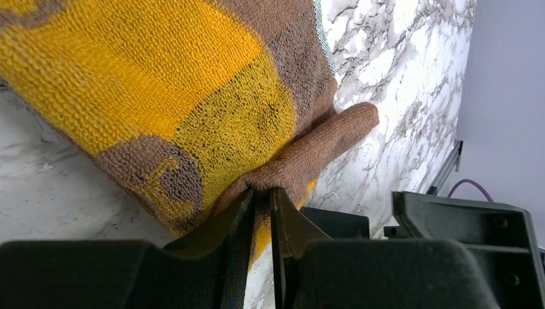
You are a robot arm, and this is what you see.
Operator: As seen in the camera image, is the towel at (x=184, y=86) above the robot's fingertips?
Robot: Yes.
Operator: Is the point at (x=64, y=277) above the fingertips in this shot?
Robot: No.
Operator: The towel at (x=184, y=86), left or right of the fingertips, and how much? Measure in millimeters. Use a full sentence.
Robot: The sideways correction needed to align the end effector with the towel at (x=184, y=86) is 25 mm to the left.
